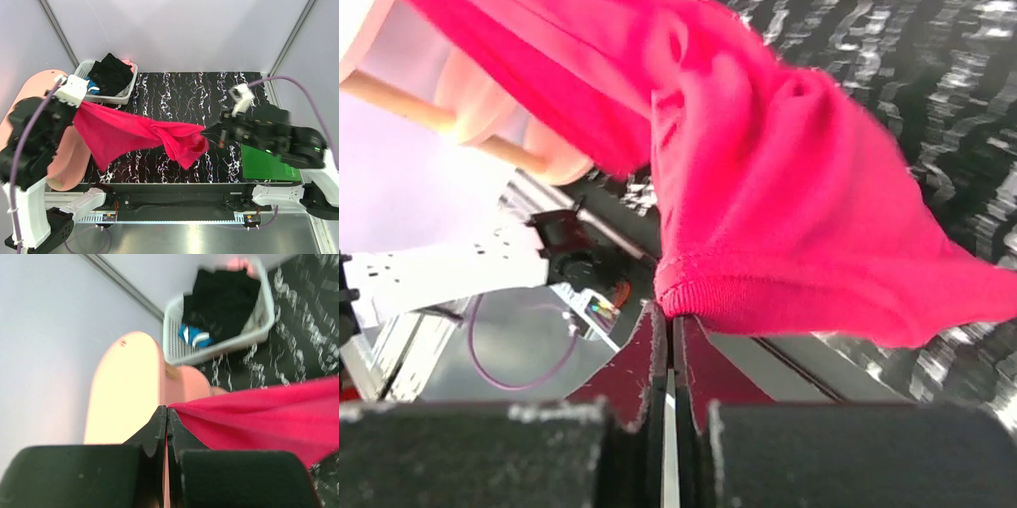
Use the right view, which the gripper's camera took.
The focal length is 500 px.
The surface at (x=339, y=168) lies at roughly 68.7 cm from the camera.
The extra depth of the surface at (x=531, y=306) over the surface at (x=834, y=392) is 26.9 cm.
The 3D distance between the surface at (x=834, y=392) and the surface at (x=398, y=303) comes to 44.8 cm.
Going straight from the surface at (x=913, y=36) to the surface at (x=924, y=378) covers 36.5 cm.
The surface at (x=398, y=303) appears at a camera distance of 49.0 cm.
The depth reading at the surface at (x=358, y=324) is 47.6 cm.
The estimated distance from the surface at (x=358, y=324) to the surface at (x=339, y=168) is 32.6 cm.
